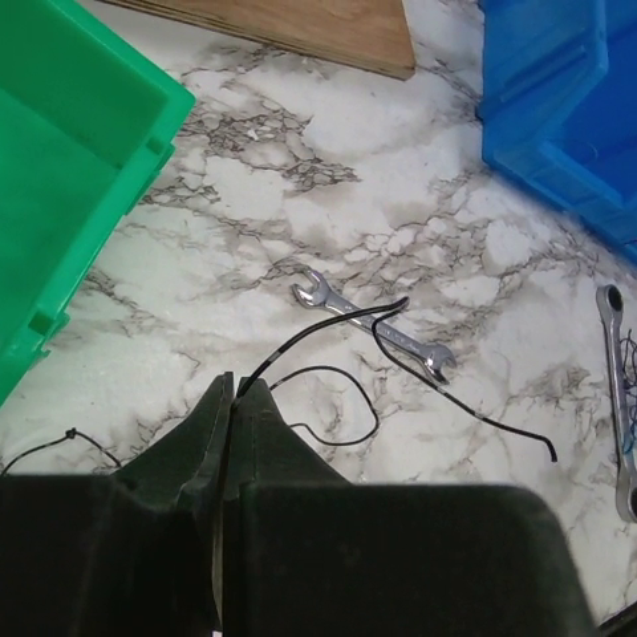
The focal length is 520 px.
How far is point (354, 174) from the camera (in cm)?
38.5
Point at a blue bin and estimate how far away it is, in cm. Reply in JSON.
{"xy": [607, 63], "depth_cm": 38.1}
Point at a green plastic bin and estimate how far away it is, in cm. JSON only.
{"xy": [1, 126], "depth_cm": 25.9}
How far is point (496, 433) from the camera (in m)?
0.411
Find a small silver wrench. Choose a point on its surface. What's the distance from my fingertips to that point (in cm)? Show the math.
Where the fingertips would meet: pixel (241, 390), depth ≈ 14.9 cm
Small silver wrench: pixel (629, 496), depth ≈ 47.1 cm
Ahead = object depth - fingertip depth = 47.1 - 14.9 = 32.2 cm
Right of the fingertips ≈ 34.2 cm
Down from the fingertips ≈ 13.9 cm
Straight-line distance = sqrt(ahead^2 + right^2 + down^2) = sqrt(32.2^2 + 34.2^2 + 13.9^2) = 49.0 cm
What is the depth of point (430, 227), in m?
0.418
